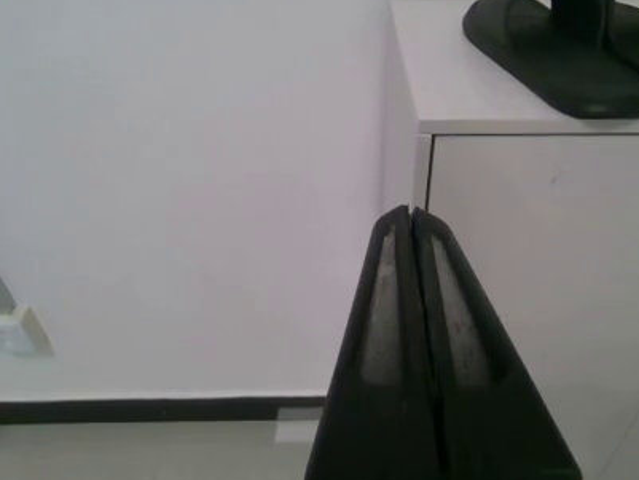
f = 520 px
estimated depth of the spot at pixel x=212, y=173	61.4 centimetres
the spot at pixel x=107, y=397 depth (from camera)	89.1 centimetres
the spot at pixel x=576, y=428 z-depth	48.9 centimetres
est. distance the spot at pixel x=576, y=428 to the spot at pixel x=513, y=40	38.1 centimetres
